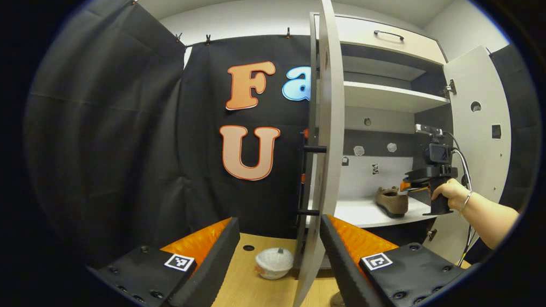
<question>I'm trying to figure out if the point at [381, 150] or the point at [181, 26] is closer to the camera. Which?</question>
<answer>Going with the point at [381, 150].</answer>
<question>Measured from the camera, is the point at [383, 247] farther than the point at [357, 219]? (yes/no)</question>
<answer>no</answer>
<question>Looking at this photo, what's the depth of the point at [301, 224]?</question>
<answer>46.0 cm or so.</answer>
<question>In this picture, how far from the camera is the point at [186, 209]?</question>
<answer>83.1 cm from the camera.</answer>
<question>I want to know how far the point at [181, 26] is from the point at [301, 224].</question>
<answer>Around 192.6 cm.</answer>
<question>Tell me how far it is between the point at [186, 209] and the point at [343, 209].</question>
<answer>It comes to 78.6 cm.</answer>
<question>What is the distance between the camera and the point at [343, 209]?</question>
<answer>About 53.8 cm.</answer>
